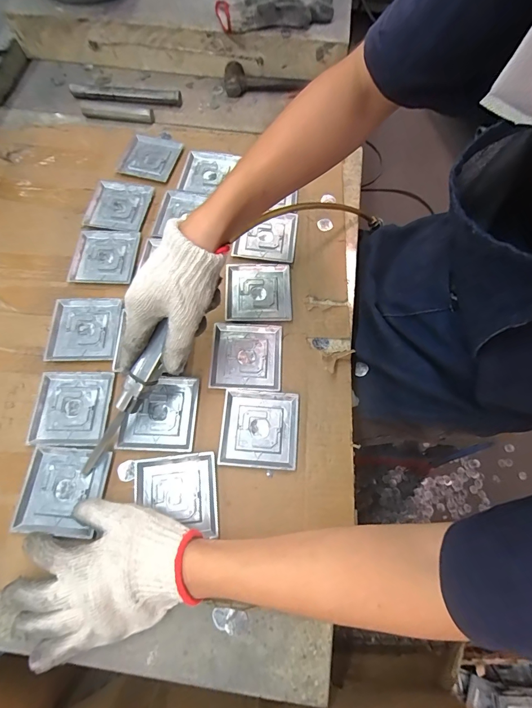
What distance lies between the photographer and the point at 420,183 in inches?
54.45

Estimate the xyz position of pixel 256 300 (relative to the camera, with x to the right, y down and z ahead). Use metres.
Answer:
(-0.014, -0.074, 0.474)

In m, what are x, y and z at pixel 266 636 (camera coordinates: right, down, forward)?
(0.001, 0.287, 0.348)

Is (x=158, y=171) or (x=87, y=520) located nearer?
(x=87, y=520)

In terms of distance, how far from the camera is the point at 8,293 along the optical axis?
18.98 inches

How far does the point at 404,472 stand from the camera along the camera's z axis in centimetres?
105.5

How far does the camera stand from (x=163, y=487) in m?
0.388

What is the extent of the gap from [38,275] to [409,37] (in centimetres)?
51.4

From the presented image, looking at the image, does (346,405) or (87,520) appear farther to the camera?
(346,405)

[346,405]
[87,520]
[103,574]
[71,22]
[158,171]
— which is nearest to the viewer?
[103,574]

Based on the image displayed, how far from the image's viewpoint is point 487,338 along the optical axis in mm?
317

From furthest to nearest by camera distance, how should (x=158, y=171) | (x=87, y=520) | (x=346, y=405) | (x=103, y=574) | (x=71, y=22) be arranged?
1. (x=71, y=22)
2. (x=158, y=171)
3. (x=346, y=405)
4. (x=87, y=520)
5. (x=103, y=574)

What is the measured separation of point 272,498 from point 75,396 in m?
0.271

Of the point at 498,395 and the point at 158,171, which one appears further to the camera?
the point at 158,171

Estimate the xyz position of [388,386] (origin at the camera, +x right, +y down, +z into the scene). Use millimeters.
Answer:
(170, 46, 477)

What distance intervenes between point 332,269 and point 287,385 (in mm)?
188

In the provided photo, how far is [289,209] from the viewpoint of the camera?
1.341 feet

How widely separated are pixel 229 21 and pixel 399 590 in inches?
31.13

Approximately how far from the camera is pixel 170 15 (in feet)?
1.951

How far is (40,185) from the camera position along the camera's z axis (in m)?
0.556

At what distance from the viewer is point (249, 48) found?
586 mm

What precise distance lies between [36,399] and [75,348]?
7.6 centimetres

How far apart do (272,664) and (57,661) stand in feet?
0.670
